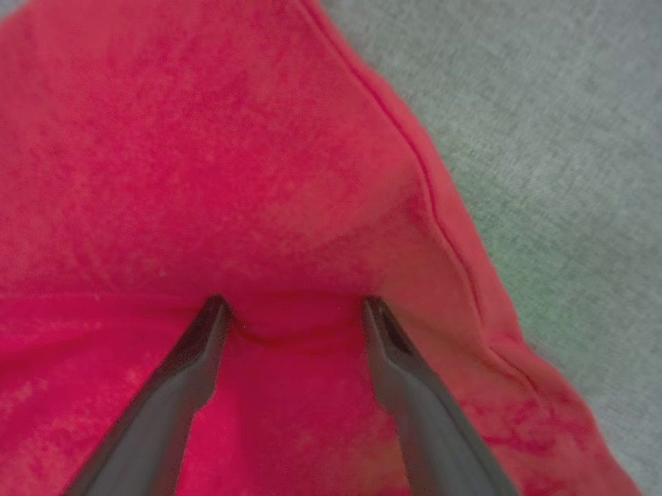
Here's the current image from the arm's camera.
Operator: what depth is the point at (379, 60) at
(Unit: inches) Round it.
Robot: 4 inches
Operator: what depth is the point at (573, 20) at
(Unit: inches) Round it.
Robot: 4 inches
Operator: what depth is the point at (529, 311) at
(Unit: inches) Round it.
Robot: 4 inches
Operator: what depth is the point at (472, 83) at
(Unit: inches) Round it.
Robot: 4 inches
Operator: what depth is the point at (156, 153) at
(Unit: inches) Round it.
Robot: 4 inches
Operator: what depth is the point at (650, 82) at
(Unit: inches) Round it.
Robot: 4 inches
